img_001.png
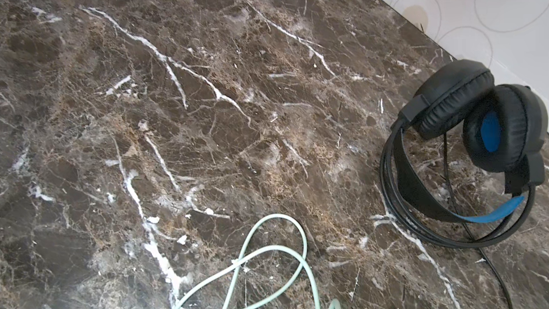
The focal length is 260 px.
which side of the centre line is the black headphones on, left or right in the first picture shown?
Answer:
right
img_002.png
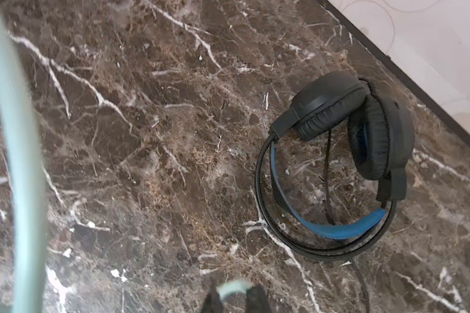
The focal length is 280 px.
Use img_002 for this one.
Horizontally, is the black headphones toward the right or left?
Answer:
right
